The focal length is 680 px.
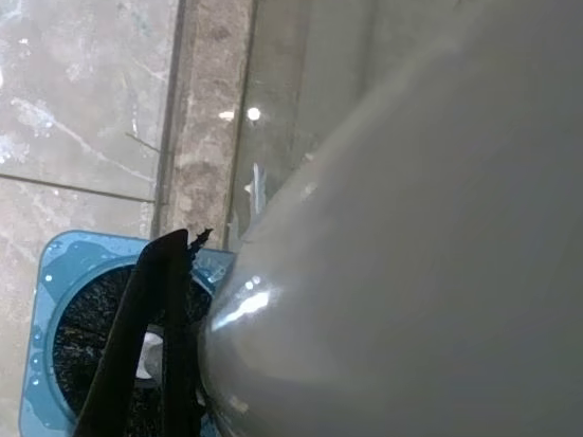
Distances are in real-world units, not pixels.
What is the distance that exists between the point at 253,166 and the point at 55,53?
6.19 inches

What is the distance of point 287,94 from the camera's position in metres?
0.466

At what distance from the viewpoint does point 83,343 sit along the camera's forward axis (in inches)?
10.87

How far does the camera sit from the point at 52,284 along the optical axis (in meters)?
0.279

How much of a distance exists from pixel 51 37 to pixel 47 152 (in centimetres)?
7.9

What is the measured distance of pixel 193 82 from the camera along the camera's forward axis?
0.446 meters

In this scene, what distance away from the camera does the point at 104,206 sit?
0.462m

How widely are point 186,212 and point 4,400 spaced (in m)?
0.177

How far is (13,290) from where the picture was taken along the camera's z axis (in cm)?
43.6

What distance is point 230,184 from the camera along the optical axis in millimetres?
444

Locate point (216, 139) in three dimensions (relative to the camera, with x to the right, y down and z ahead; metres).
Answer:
(-0.049, -0.051, 0.446)

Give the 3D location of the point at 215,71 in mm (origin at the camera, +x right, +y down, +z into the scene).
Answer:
(-50, -94, 450)

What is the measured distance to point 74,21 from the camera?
0.466 metres

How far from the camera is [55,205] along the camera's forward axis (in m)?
0.450

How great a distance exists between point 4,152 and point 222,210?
152 mm

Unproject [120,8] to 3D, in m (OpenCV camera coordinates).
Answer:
(-0.120, -0.145, 0.478)
